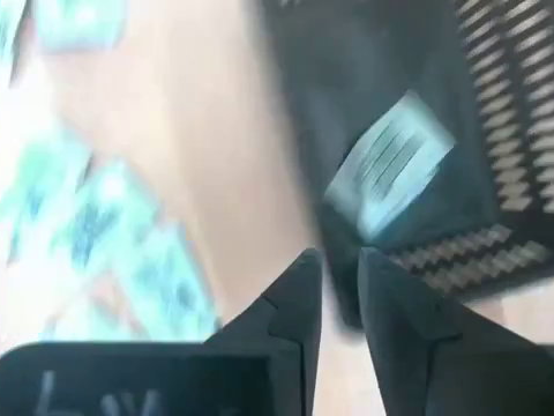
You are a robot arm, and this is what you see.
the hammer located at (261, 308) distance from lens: no hammer visible
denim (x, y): no denim visible
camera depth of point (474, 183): 18.6 cm
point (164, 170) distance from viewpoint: 18.3 cm
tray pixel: (528, 173)
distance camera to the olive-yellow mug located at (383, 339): not in the image
